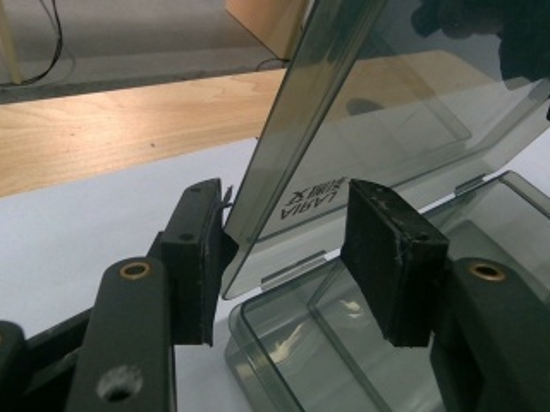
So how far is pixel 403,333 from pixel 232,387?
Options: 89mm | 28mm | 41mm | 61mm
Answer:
89mm
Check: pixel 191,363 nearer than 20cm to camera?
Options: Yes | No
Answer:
Yes
